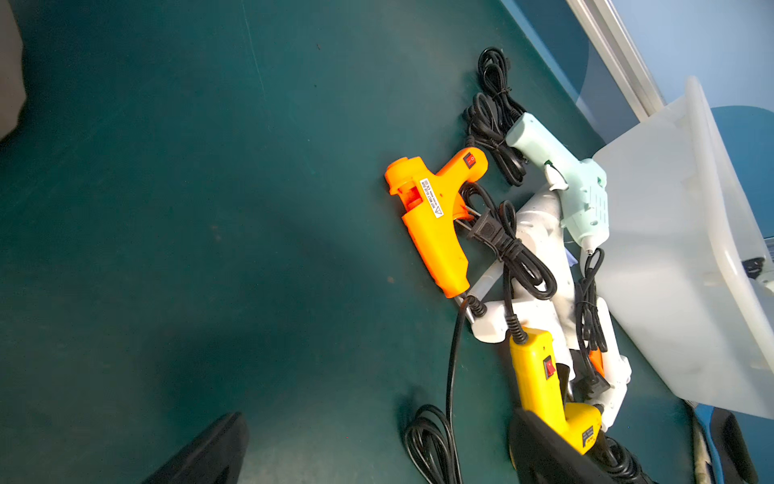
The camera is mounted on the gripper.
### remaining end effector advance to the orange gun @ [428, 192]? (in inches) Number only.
4.7

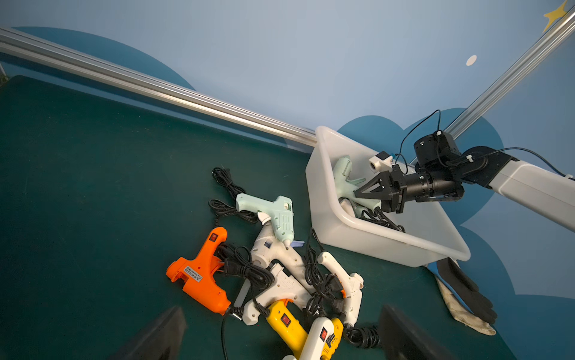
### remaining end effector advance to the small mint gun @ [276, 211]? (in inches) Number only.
9.5

